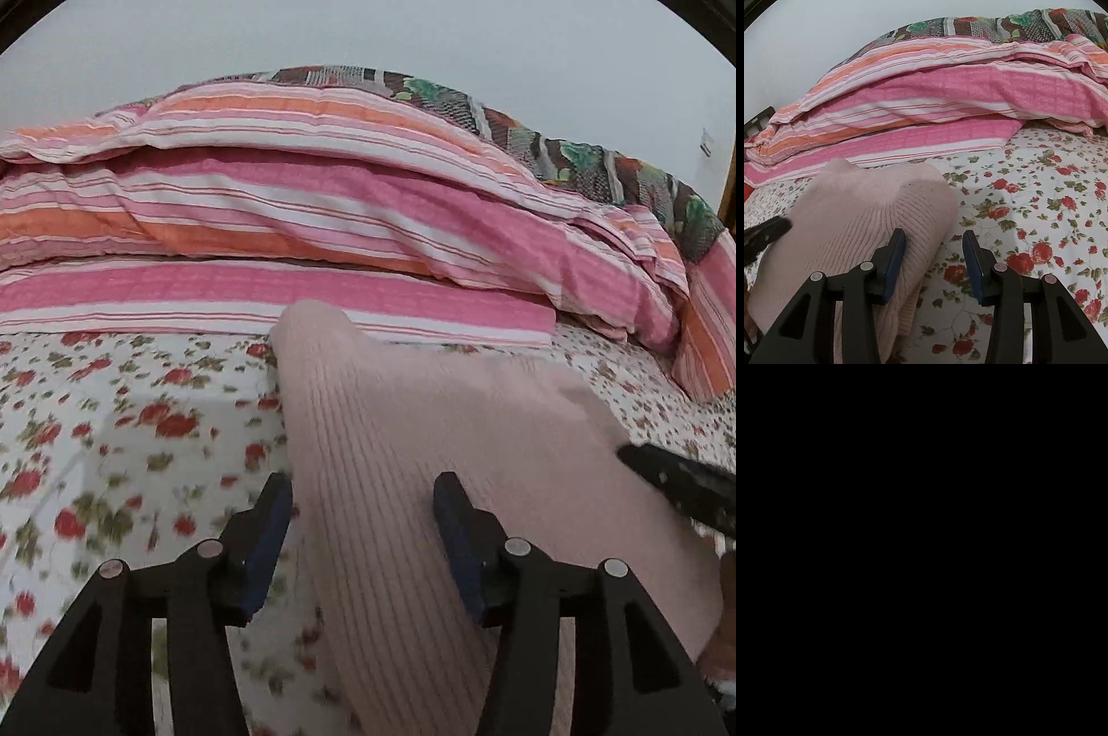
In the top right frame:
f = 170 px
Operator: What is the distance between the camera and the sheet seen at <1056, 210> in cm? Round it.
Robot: 14 centimeters
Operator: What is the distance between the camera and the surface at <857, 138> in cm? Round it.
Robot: 39 centimeters
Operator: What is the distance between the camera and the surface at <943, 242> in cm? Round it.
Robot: 15 centimeters
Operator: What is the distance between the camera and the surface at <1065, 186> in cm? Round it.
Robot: 16 centimeters
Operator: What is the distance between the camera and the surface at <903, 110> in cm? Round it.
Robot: 31 centimeters
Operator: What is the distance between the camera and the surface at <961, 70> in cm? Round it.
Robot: 25 centimeters
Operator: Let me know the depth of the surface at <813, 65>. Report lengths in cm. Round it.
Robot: 53 centimeters
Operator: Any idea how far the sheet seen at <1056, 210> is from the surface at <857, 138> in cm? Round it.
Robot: 41 centimeters
